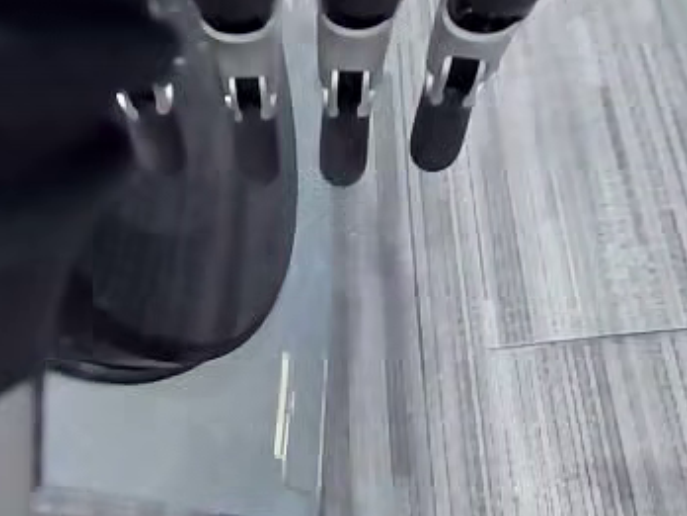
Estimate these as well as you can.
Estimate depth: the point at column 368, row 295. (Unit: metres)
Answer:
Somewhere near 0.685 m.
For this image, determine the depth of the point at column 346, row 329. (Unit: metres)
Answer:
The camera is 0.673 m from the point at column 346, row 329.
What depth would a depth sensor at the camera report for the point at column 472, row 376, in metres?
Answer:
It's roughly 0.602 m from the lens.
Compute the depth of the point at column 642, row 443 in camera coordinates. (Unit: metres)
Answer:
It's roughly 0.530 m from the lens.
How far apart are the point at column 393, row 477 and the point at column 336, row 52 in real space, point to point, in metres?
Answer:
It's about 0.507 m.
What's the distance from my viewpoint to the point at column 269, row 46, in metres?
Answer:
0.151 m from the camera.
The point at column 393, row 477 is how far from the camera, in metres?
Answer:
Roughly 0.584 m from the viewpoint.
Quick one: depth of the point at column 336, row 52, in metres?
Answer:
It's roughly 0.152 m from the lens.
